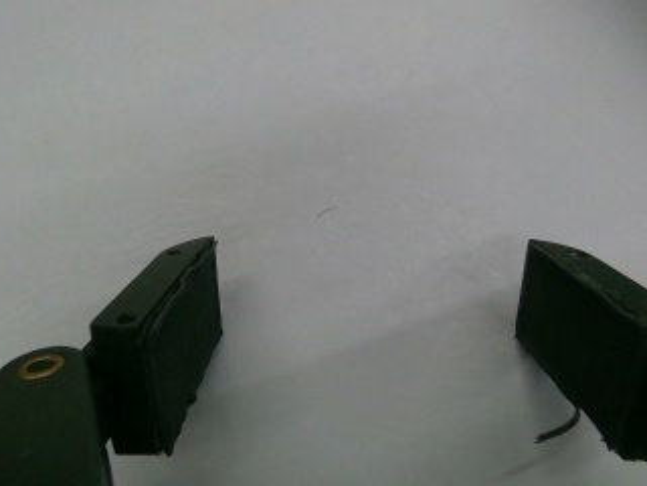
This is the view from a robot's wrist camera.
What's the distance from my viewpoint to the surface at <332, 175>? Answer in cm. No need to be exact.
12 cm.
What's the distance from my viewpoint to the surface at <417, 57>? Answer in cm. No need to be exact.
14 cm.
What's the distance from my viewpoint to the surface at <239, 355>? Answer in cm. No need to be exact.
10 cm.
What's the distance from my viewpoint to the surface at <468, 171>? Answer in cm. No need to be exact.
12 cm.
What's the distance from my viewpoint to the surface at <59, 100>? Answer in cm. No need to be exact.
14 cm.
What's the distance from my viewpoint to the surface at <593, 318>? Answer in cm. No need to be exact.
7 cm.
